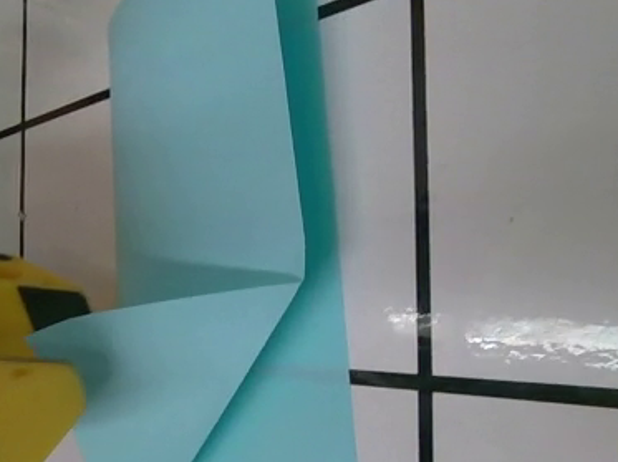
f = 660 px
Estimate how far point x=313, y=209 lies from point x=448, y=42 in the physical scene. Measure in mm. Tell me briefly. Best guess: 55 millimeters.
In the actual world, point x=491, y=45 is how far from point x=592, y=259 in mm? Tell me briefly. The distance is about 54 millimeters.
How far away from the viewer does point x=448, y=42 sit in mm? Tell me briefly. Close to 162 millimeters.
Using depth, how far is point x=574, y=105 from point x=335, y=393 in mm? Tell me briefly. About 90 millimeters.
